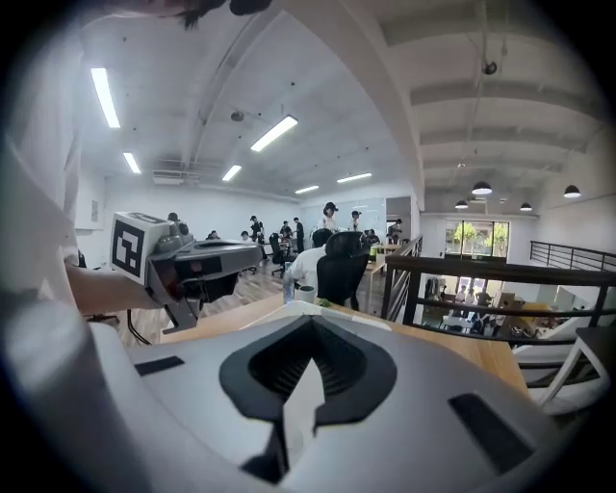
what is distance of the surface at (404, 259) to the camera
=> about 71.8cm
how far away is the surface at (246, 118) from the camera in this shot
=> about 239.9cm
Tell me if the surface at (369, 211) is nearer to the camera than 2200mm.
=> nope
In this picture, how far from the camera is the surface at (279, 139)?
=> about 331.6cm
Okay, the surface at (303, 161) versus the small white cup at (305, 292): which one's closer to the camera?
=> the small white cup at (305, 292)
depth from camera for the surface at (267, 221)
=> about 588.3cm
